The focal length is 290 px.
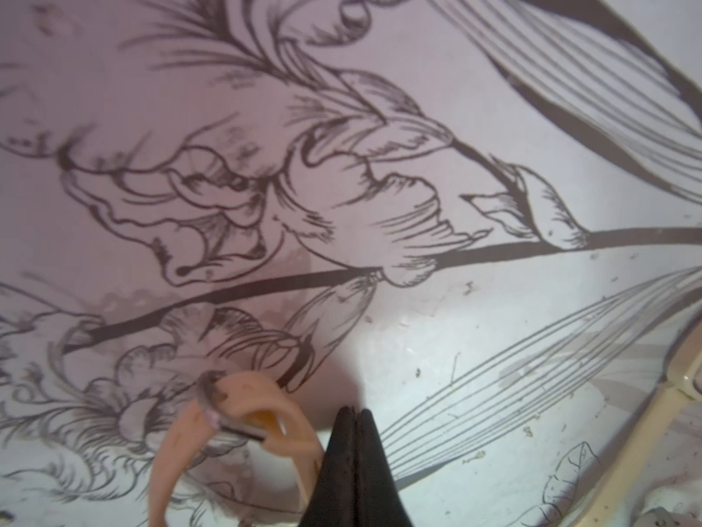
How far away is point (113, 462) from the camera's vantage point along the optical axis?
8.9 cm

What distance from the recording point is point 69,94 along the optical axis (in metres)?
0.061

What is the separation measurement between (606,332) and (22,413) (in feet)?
0.595

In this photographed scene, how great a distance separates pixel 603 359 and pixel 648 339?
20mm

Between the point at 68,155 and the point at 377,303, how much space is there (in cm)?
7.9

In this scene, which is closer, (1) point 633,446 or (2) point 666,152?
(2) point 666,152

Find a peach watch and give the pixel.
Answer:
[241, 401]

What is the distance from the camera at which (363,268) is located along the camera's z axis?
0.083m

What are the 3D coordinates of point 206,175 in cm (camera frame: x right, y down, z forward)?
(-3.4, -1.9, 6.9)

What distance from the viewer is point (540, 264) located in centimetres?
9.2

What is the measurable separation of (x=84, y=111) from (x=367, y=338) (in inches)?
3.30

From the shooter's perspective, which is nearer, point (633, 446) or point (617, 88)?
point (617, 88)

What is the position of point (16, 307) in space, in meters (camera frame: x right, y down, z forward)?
(-0.079, 0.010, 0.071)

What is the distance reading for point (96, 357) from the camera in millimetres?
78

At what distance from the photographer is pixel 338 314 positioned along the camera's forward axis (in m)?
0.086

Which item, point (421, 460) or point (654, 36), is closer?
point (654, 36)

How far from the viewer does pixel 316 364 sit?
90mm

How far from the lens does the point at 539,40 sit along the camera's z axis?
72mm
